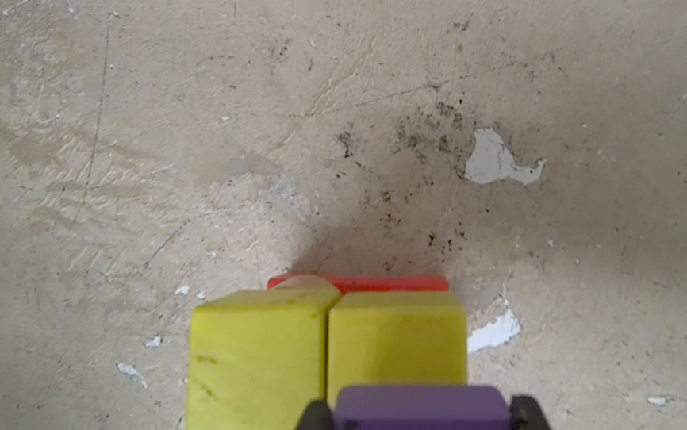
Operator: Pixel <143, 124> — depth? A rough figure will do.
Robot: From the lens, pixel <143, 124> is about 22 cm away.
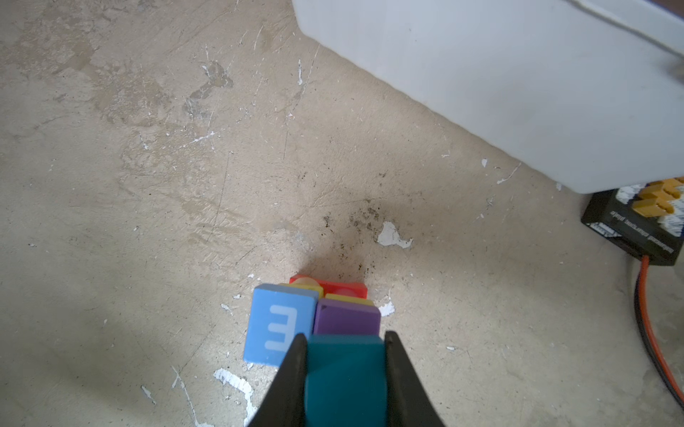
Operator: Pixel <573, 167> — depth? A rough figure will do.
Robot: From the lens, pixel <573, 167> is about 19 cm away.
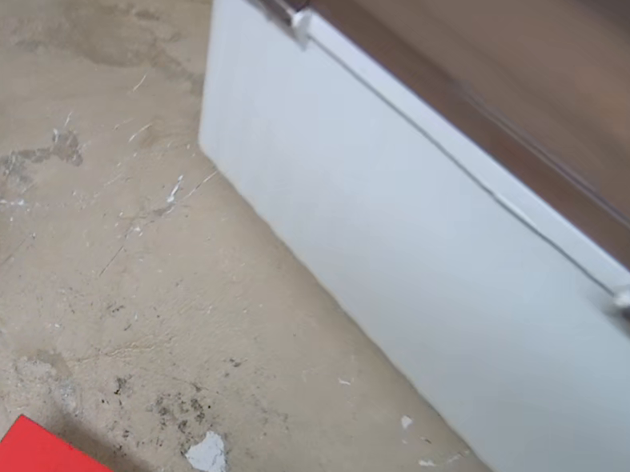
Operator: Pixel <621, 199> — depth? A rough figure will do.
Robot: From the lens, pixel <621, 199> is about 22 cm away.
